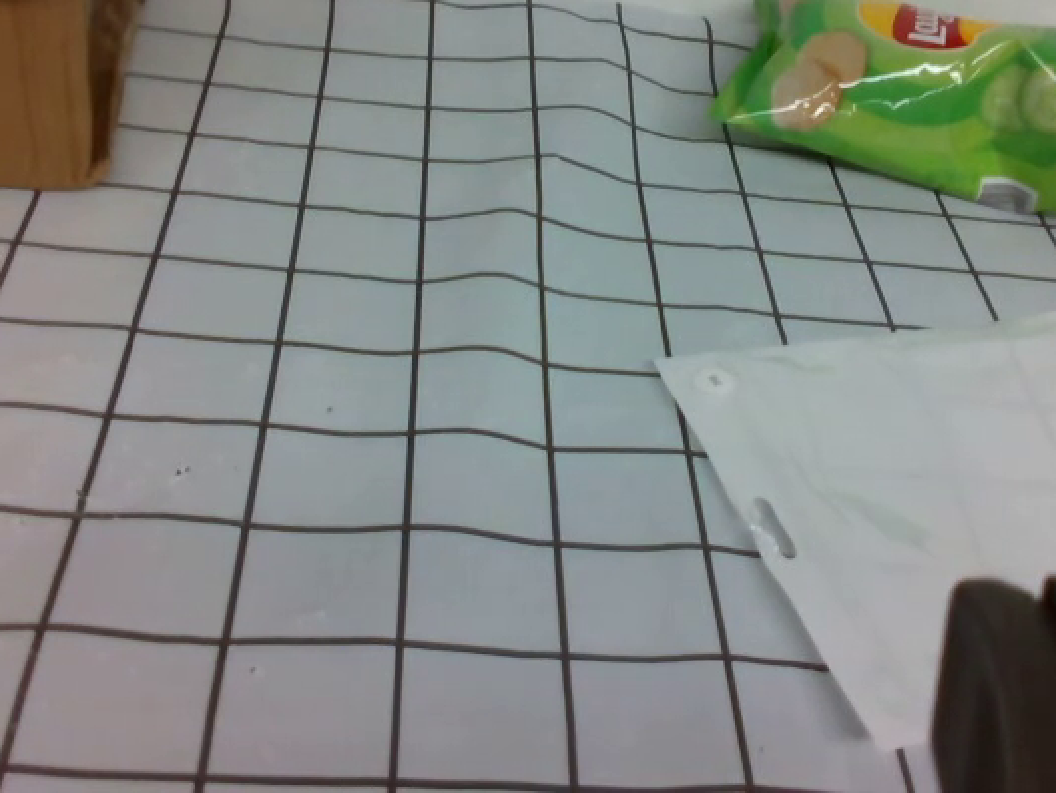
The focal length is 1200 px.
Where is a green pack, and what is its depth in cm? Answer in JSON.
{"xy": [1005, 116], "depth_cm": 55.7}
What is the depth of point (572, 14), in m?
0.625
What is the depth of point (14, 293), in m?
0.419
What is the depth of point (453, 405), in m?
0.421
